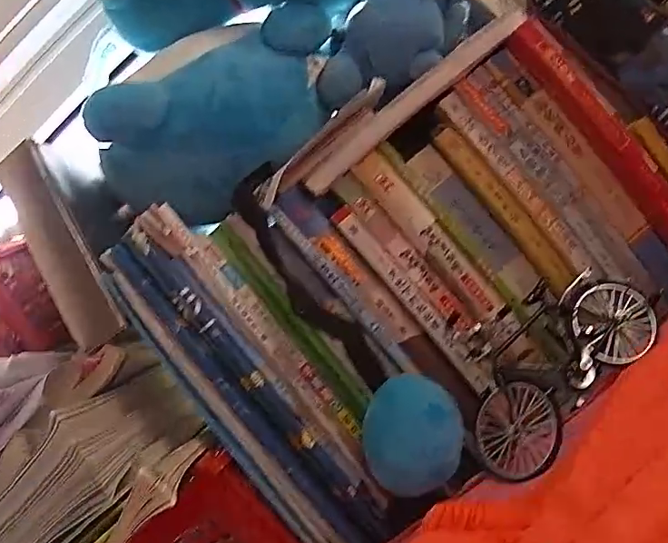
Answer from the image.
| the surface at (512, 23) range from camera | 43.7cm |
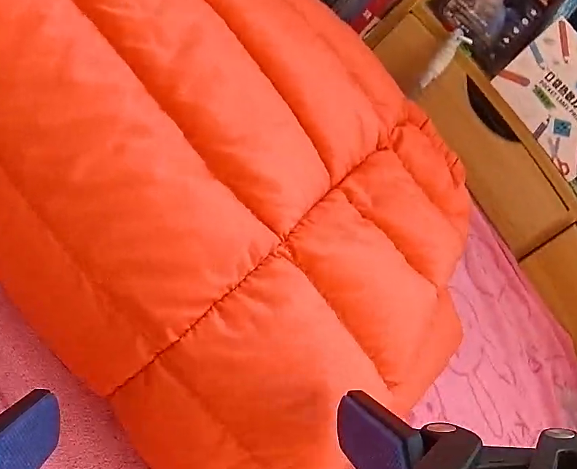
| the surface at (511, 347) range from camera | 38.0cm |
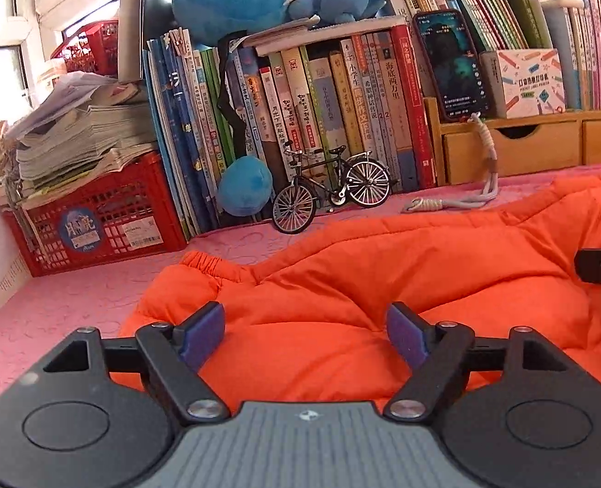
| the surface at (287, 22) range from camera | 39.5cm |
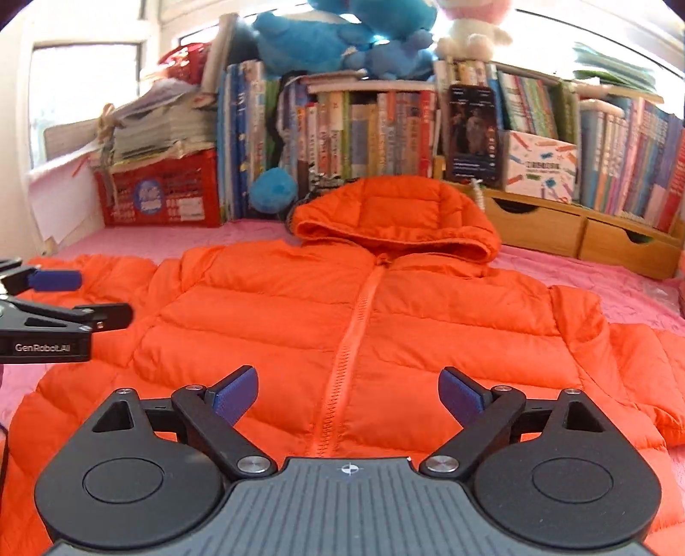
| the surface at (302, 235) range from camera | 36.7cm |
